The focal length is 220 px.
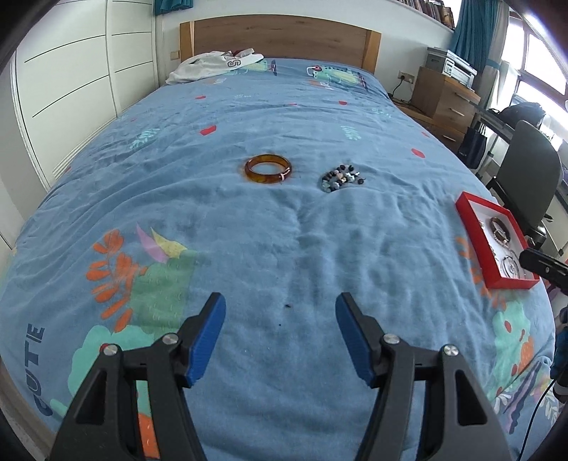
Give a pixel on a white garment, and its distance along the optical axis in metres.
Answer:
(212, 65), 0.964 metres

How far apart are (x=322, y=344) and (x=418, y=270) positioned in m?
0.16

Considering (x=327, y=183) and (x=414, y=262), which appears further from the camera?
(x=327, y=183)

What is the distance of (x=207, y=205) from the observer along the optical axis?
0.928ft

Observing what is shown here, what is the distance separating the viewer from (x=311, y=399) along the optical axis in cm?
15.4

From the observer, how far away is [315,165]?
0.36m

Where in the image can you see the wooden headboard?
(280, 37)

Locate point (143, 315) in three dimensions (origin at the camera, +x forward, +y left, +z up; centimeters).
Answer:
(19.0, 14.8, -8.2)

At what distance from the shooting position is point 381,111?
728 millimetres

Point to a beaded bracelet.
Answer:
(341,176)

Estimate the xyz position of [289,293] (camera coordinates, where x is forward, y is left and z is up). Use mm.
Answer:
(225, -8, -57)

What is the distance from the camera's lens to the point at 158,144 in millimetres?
391

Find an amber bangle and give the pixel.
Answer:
(268, 169)

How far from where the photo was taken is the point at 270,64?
1036 mm

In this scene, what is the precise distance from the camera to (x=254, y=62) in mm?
1023

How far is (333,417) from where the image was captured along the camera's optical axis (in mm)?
141

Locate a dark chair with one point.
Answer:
[529,177]

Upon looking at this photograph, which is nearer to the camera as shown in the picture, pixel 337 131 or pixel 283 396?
pixel 283 396

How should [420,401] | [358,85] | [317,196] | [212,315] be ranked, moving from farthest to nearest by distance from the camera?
[358,85] → [317,196] → [420,401] → [212,315]

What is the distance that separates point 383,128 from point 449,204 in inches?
14.04

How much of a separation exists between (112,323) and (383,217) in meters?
0.38

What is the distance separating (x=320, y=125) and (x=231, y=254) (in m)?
0.43
